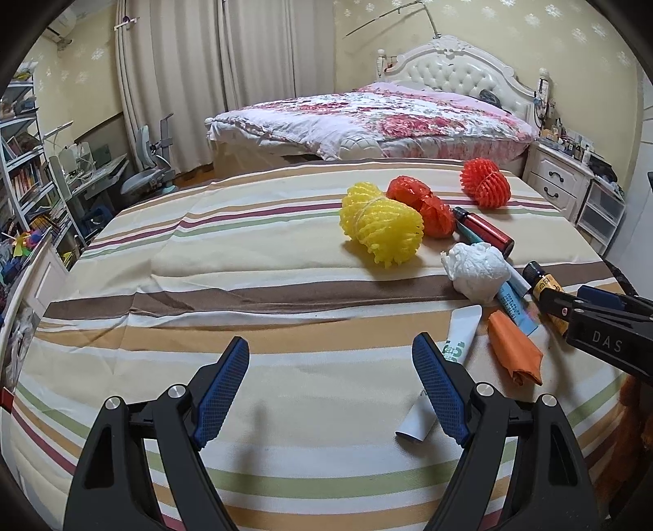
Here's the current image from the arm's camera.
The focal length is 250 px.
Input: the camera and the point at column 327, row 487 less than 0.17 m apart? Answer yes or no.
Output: Yes.
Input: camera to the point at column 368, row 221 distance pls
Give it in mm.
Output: About 183 mm.
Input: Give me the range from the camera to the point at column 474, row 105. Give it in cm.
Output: 126.4 cm or so.
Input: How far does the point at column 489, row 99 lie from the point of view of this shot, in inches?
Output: It's about 53.6 in away.
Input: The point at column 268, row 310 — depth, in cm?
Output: It's 17.3 cm away.
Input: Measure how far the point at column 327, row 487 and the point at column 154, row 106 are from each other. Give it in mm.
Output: It comes to 2862 mm.
